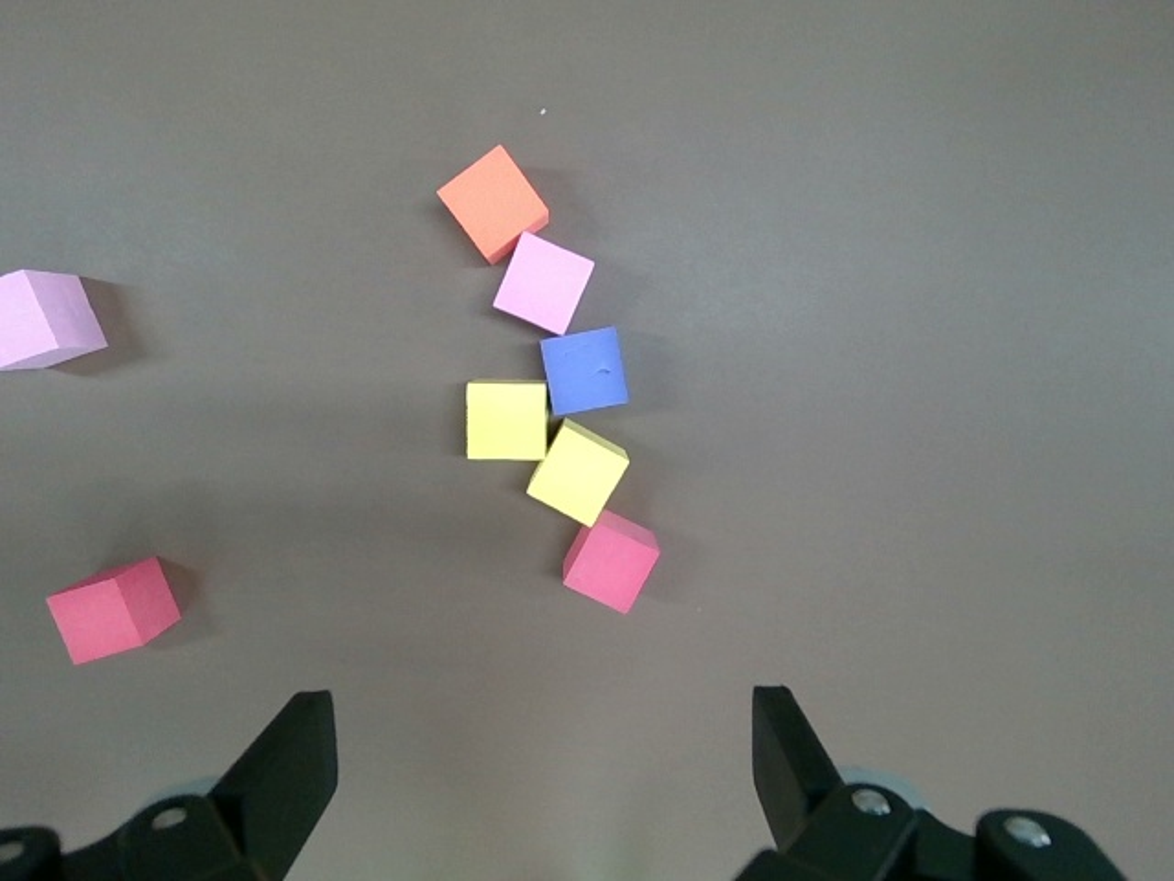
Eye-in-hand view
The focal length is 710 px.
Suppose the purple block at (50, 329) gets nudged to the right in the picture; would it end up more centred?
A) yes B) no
A
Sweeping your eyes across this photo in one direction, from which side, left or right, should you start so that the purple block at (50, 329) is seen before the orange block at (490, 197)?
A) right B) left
B
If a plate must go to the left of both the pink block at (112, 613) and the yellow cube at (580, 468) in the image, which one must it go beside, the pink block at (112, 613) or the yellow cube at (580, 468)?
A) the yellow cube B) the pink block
B
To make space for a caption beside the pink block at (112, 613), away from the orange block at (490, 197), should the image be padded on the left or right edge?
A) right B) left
B
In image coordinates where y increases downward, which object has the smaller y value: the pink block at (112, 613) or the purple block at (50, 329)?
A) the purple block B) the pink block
A
